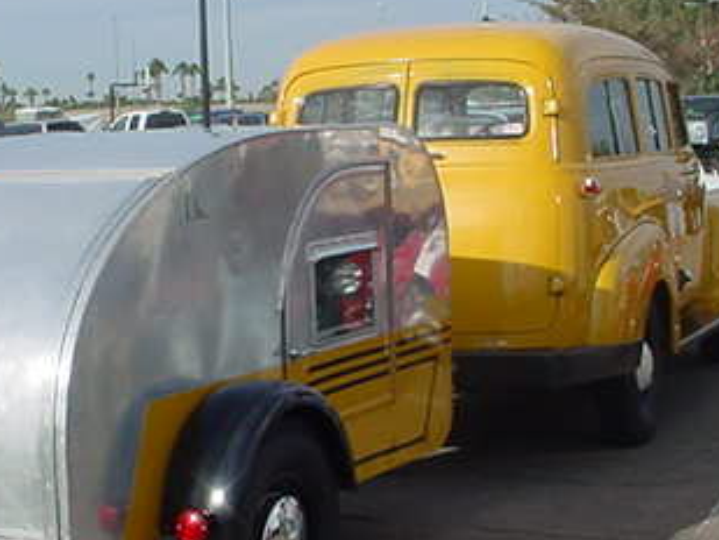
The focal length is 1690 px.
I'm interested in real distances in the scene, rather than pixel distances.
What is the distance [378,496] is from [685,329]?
9.71ft

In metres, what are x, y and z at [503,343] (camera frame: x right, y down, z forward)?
(0.72, 0.37, 8.46)

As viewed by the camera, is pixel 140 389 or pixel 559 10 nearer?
pixel 140 389

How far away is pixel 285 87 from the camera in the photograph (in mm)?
9549

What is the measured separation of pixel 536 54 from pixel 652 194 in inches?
50.9

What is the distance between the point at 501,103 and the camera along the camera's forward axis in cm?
877

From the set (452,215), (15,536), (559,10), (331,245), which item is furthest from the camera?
(559,10)

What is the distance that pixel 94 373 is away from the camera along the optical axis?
5.25m

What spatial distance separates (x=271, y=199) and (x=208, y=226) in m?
0.43

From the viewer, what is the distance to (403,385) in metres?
7.13

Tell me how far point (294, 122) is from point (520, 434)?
2.24 metres

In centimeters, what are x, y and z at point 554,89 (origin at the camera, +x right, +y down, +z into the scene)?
(99, -92, 872)

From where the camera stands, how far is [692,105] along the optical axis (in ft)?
118

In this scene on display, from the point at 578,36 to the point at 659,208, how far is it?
114 centimetres

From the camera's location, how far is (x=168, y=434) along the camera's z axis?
5.61 meters

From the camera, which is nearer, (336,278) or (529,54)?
(336,278)

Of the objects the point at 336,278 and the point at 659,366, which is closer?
the point at 336,278

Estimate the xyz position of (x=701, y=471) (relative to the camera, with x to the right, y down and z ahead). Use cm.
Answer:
(175, 103, 876)

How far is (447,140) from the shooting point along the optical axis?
8773 mm

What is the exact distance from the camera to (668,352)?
9839 mm

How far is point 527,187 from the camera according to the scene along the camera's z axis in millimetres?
8465

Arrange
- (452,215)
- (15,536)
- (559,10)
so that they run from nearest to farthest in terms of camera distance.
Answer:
(15,536) → (452,215) → (559,10)

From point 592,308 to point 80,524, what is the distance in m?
3.94
